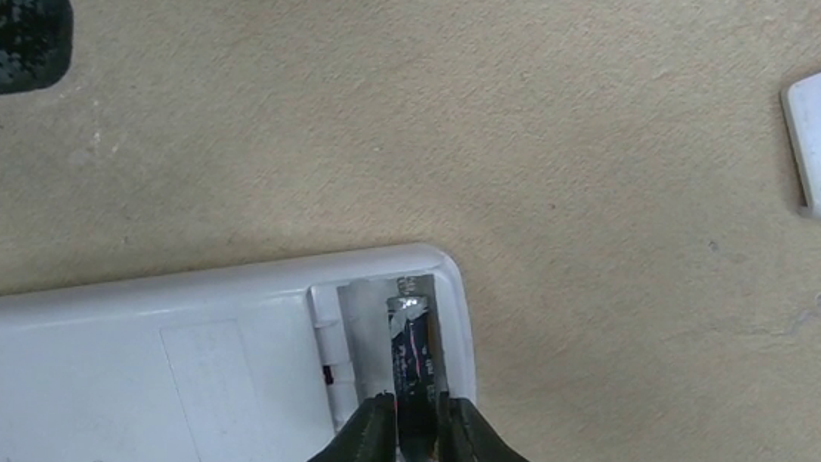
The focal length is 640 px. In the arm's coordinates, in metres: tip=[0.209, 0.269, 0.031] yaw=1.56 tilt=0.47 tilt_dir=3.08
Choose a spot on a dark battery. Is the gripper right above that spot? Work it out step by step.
Dark battery: pixel (408, 307)
Spot straight below the gripper: (418, 394)
Offset right in the image ≈ -0.002 m
Offset up in the image ≈ 0.019 m
Image right, in the arm's axes = (cos(yaw), sin(yaw)) = (cos(1.56), sin(1.56)) = (0.011, 1.000)
Image up, in the arm's axes = (-sin(yaw), cos(yaw)) = (-1.000, 0.011)
Move = offset right * image right + offset up * image up = -0.002 * (0.011, 1.000) + 0.019 * (-1.000, 0.011) = (-0.019, -0.002) m
Goal = tip + move = (0.209, 0.269) + (-0.019, -0.002) = (0.190, 0.267) m
Length of the move = sqrt((-0.019)^2 + (-0.002)^2) = 0.019 m
Lined up (within 0.02 m)? 0.019 < 0.02, so yes
